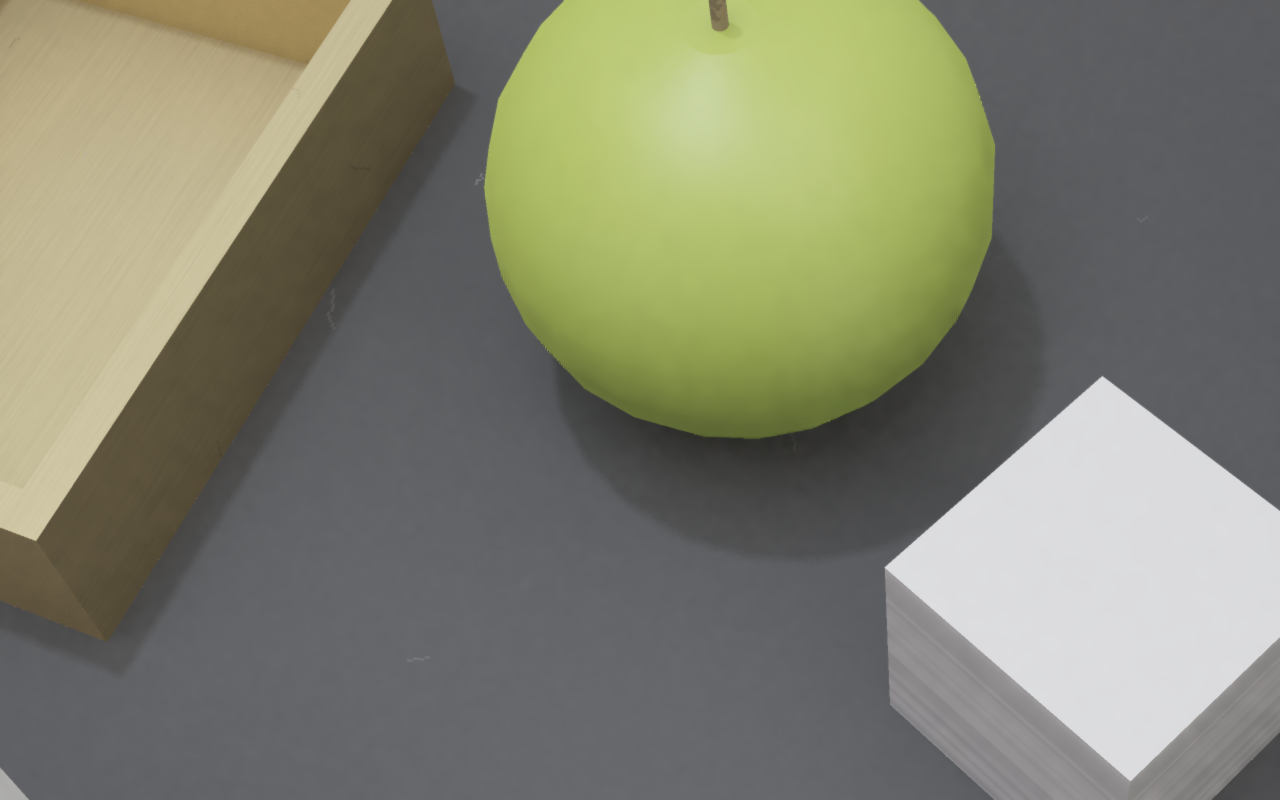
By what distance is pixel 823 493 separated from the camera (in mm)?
348

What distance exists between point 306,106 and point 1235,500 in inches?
6.56

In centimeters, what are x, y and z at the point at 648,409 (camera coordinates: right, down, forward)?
(0.1, 0.1, 32.6)

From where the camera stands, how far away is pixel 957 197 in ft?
1.025

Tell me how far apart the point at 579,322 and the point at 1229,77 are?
142 millimetres

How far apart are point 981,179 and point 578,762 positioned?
107mm

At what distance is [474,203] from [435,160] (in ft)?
0.044

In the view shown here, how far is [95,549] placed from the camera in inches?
13.23

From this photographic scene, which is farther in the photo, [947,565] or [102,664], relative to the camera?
[102,664]

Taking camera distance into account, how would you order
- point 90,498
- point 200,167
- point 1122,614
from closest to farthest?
point 1122,614, point 90,498, point 200,167

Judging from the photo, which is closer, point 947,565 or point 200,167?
point 947,565

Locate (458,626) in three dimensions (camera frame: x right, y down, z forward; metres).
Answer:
(-0.029, 0.036, 0.342)

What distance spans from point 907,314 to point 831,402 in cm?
1.8

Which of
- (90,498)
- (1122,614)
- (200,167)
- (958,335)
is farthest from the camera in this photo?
(200,167)

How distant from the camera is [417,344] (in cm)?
37.3

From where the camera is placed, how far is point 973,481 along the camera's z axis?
0.346 meters

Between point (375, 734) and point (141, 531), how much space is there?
0.052 m

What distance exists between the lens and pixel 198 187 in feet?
1.295

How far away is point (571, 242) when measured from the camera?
12.18 inches

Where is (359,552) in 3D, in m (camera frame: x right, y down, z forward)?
(-0.046, 0.025, 0.352)

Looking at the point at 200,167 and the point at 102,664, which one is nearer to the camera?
the point at 102,664

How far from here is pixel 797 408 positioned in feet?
1.051

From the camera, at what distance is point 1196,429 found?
346 millimetres
